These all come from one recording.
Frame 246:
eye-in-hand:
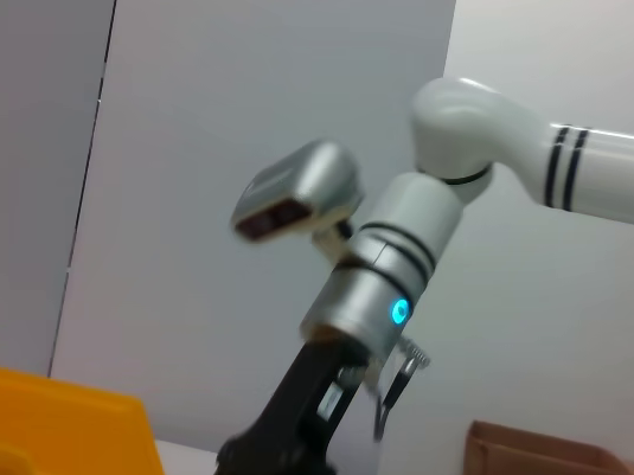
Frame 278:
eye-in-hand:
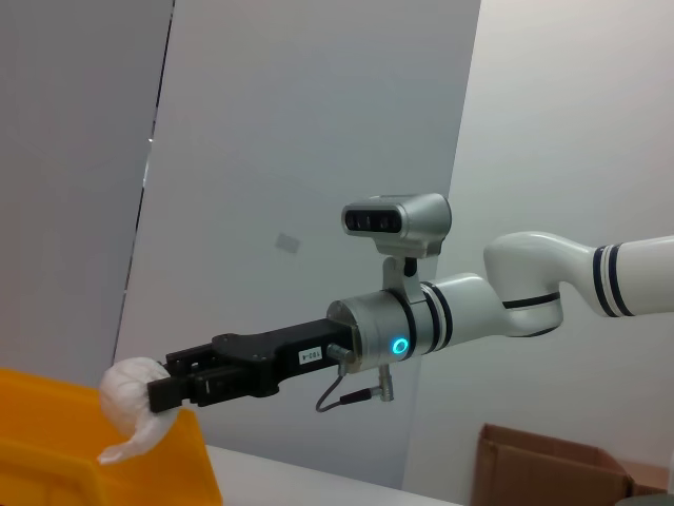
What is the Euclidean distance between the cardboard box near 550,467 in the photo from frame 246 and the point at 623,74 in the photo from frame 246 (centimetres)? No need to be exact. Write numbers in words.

One hundred twenty-six centimetres

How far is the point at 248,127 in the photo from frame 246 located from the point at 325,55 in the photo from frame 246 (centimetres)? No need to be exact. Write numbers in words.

Thirteen centimetres

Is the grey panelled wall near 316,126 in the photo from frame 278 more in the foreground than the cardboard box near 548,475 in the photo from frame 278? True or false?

True

